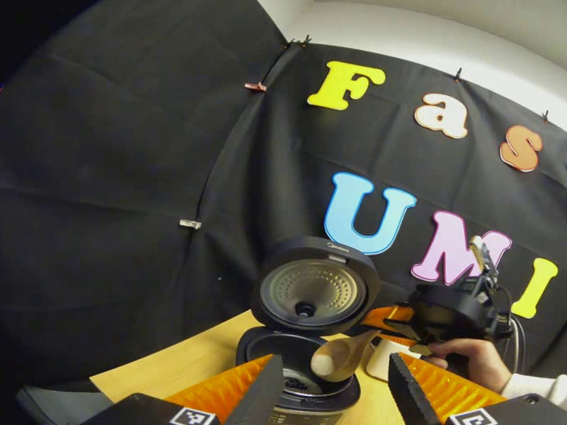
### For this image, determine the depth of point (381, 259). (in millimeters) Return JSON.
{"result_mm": 927}

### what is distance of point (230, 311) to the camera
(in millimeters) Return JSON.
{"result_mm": 1085}

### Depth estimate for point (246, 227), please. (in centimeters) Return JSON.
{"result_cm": 110.9}

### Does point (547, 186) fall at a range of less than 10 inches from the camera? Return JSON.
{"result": false}

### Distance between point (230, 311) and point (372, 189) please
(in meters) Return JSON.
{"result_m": 0.854}

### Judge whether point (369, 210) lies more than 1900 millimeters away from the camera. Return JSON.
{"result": false}

